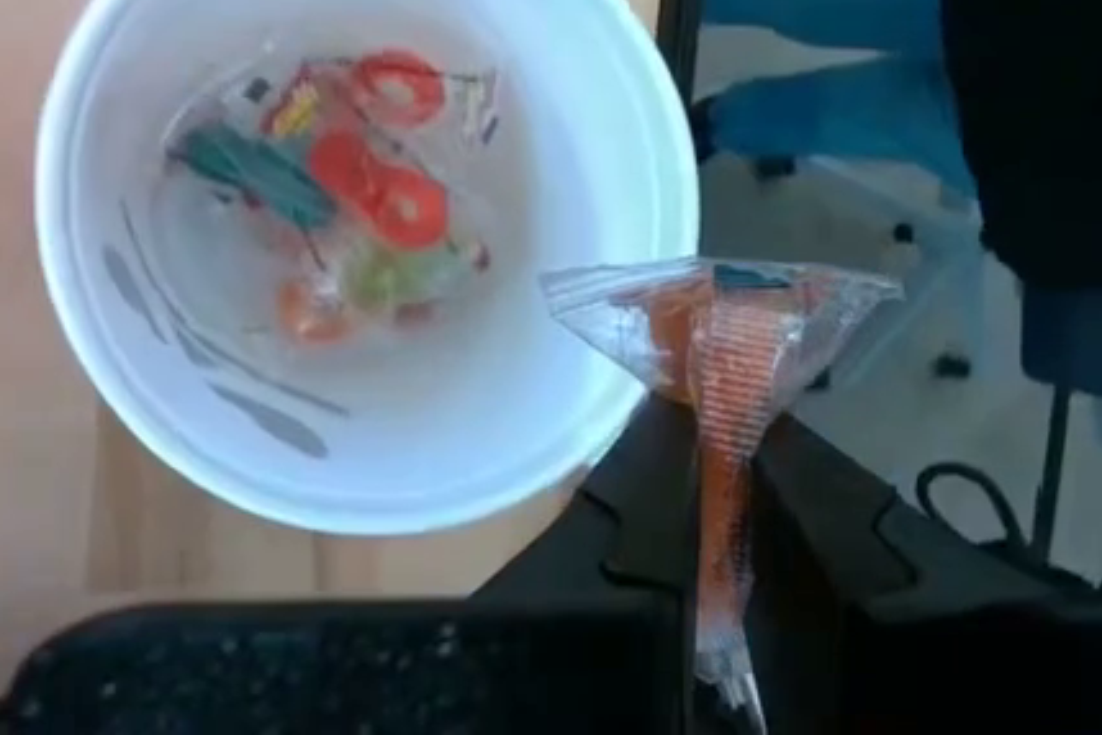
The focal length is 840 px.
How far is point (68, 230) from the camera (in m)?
0.15
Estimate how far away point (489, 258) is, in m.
0.28
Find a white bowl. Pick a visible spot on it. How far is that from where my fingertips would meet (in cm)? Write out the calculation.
Where the fingertips would meet: pixel (713, 425), depth ≈ 11.0 cm
White bowl: pixel (114, 348), depth ≈ 16.4 cm
Forward = object depth - fingertip depth = 16.4 - 11.0 = 5.4 cm
Right of the fingertips ≈ -11.4 cm
Down from the fingertips ≈ -0.6 cm
Straight-line distance = √(forward² + right² + down²) = √(5.4² + (-11.4)² + (-0.6)²) = 12.6 cm
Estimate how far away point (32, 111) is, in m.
0.24
